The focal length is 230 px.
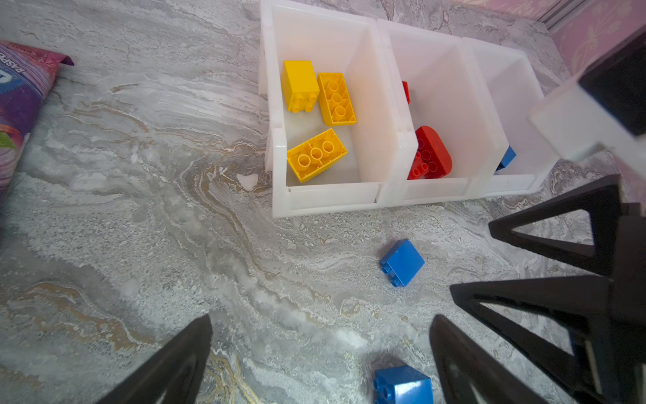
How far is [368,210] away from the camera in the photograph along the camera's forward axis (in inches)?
10.51

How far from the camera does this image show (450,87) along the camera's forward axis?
286 mm

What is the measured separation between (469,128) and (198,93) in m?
0.309

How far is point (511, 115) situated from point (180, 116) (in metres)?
0.434

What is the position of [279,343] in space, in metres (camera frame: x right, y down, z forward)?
(-0.037, 0.121, 0.203)

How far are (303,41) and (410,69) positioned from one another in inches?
5.97

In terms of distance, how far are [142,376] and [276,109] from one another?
6.22 inches

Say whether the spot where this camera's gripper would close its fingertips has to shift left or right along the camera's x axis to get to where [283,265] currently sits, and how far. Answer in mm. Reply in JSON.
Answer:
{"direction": "left", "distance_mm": 35}

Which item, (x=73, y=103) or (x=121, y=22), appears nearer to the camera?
(x=73, y=103)

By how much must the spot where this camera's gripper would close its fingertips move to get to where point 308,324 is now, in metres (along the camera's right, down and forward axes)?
(-0.011, 0.061, 0.120)

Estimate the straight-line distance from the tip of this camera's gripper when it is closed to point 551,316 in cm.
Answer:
10.8

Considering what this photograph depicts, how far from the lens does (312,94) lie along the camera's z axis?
25.1 cm

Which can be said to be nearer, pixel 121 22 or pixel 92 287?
pixel 92 287

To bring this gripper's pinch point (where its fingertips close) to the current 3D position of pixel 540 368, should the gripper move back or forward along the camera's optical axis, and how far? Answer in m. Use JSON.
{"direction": "forward", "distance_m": 0.028}

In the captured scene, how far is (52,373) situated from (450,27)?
655 mm

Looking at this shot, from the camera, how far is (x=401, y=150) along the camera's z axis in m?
0.206

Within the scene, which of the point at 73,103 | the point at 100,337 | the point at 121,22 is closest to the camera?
the point at 100,337

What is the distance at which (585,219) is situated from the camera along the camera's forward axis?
384 mm

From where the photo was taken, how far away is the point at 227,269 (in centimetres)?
20.7

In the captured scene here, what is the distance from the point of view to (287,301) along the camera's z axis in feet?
0.703

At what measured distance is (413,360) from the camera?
0.768 ft

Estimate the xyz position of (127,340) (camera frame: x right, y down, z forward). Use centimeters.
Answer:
(-14.8, 10.2, 17.4)

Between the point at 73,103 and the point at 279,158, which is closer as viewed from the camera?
the point at 279,158

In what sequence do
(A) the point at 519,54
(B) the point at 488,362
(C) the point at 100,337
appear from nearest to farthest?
1. (B) the point at 488,362
2. (C) the point at 100,337
3. (A) the point at 519,54

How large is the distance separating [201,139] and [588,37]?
2.807 feet

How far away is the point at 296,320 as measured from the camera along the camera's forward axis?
8.36 inches

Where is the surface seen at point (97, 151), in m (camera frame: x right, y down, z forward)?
(-0.200, -0.039, 0.202)
